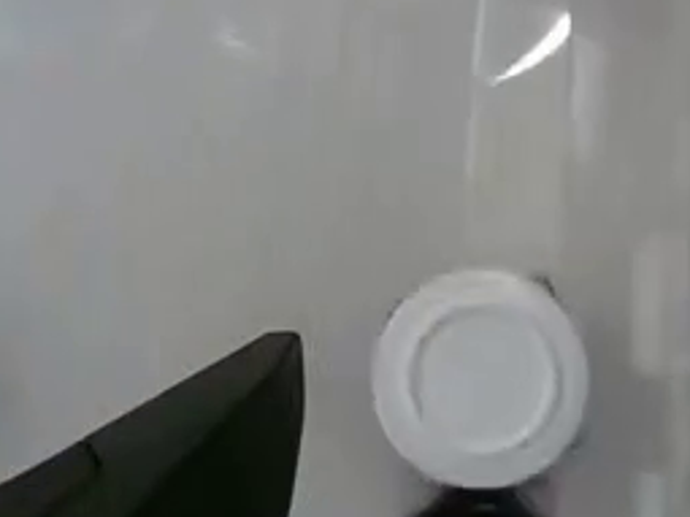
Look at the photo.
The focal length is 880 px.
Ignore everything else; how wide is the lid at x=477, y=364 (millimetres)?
A gripper closing on the lid at x=477, y=364 needs an opening of about 44 mm.
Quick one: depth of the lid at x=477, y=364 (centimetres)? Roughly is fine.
The distance from the camera to the lid at x=477, y=364 is 18 cm.
